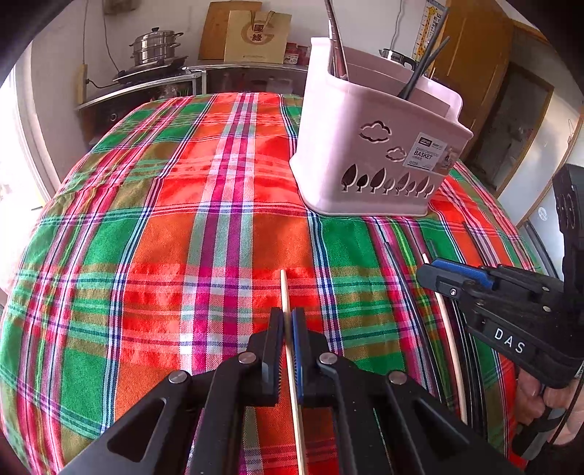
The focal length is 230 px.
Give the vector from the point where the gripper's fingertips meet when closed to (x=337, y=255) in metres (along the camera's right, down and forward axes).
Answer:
(0.034, -0.035, 0.028)

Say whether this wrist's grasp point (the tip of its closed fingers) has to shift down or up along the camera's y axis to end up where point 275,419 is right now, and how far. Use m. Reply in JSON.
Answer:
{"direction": "down", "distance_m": 0.049}

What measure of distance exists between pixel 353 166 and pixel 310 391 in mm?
151

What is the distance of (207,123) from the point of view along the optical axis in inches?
10.77

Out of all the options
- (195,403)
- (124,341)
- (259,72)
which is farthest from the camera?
(259,72)

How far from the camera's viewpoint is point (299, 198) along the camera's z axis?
0.188 metres

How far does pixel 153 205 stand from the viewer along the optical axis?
161mm

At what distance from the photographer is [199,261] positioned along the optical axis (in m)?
0.138

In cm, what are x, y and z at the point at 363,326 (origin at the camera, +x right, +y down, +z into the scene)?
(4.7, 4.5, 13.1)

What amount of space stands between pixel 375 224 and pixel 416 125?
0.094 m

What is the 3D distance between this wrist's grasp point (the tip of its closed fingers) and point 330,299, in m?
0.029

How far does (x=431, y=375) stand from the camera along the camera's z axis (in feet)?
0.373

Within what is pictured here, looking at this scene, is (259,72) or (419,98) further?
(259,72)

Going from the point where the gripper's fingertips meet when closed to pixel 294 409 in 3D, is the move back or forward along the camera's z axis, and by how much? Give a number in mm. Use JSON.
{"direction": "back", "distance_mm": 34}

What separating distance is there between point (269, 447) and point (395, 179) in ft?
0.695

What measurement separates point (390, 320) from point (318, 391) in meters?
0.089

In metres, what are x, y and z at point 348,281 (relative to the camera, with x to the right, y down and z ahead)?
(0.041, 0.018, 0.149)

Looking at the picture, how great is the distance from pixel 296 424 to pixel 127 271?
13.9 centimetres

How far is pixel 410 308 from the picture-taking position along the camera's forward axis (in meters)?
0.143

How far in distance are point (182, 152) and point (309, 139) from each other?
14.6 cm

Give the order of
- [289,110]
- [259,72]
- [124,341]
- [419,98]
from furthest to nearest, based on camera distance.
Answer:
[259,72], [289,110], [419,98], [124,341]

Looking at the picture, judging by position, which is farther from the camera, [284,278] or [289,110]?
[289,110]

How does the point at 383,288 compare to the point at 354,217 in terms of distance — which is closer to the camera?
the point at 383,288

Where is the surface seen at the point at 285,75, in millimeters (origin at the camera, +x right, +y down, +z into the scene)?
(-20, -1089, 1031)

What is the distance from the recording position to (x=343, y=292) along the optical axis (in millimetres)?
144

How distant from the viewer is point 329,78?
112mm

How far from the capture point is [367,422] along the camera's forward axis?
0.158 ft
